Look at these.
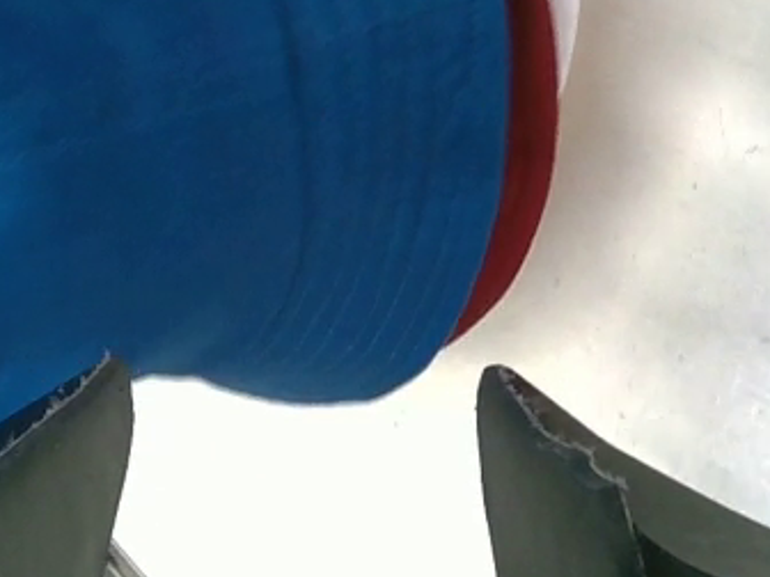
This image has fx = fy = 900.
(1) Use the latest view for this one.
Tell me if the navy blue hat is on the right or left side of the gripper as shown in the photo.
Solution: Left
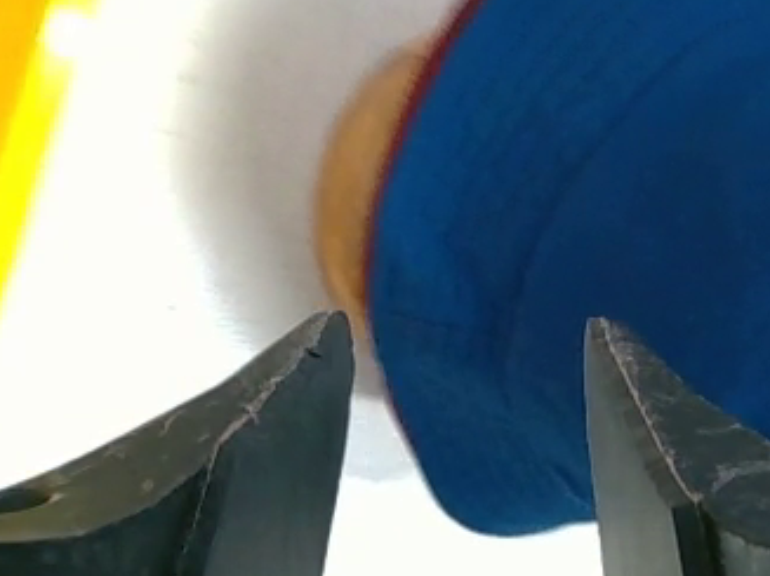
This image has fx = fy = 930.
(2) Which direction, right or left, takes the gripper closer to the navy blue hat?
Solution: Right
